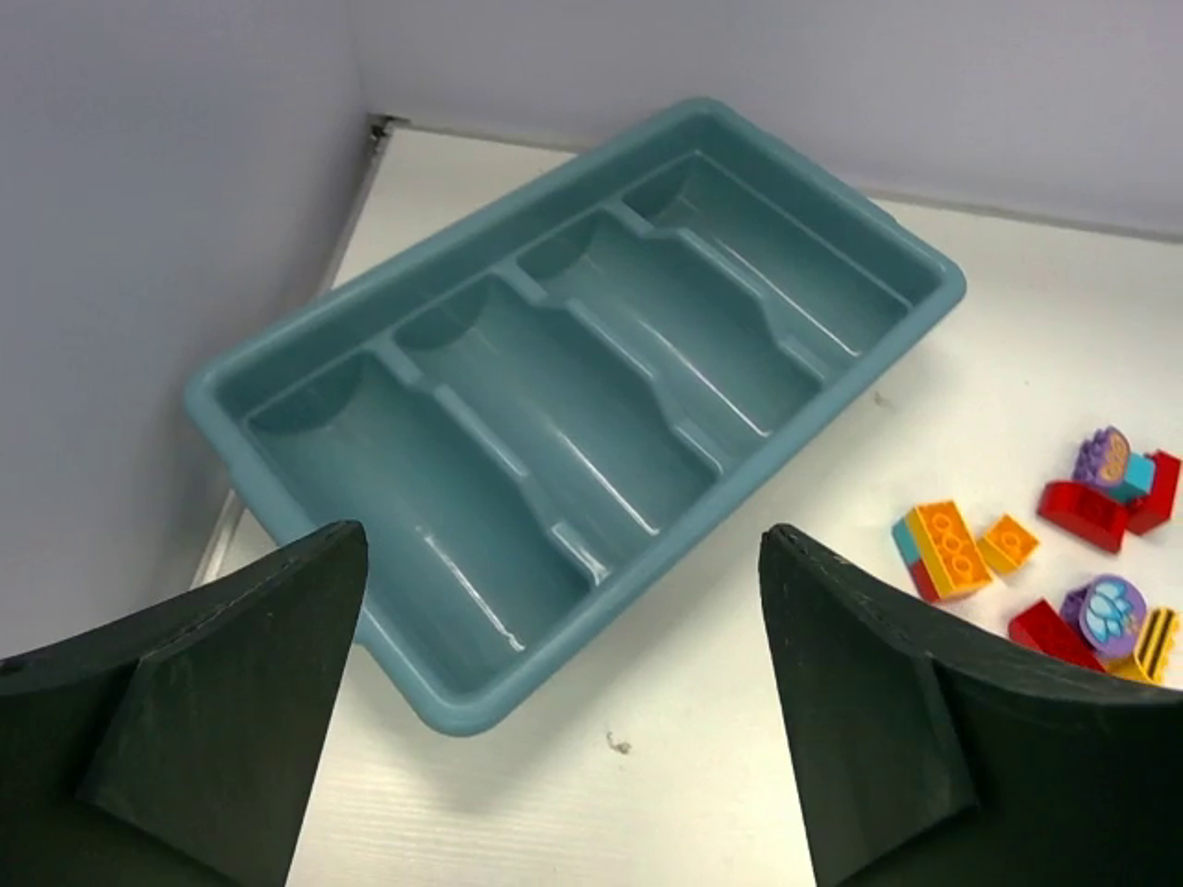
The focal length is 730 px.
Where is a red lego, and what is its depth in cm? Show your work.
Position in the image: (1074, 507)
Opposite edges: (1074, 532), (1095, 491)
Size in the image = √((1095 − 1074)² + (532 − 491)²) = 46 px
Real size ≈ 3.6 cm
Distance = focal length × real size / size in the image = 730 × 3.6 / 46 = 57.1 cm
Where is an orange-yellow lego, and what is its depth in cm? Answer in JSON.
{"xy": [1008, 544], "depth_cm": 52.3}
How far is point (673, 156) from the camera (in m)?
0.651
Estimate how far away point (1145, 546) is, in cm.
55.1
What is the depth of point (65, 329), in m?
0.360
